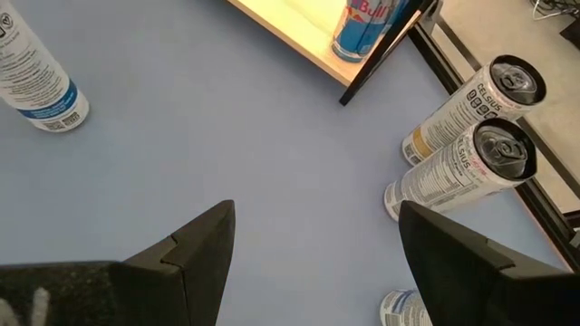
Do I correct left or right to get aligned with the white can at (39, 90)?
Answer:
left
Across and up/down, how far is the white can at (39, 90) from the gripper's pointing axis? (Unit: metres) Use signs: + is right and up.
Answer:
[-0.241, 0.027]
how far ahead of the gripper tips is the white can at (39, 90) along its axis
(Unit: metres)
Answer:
0.173
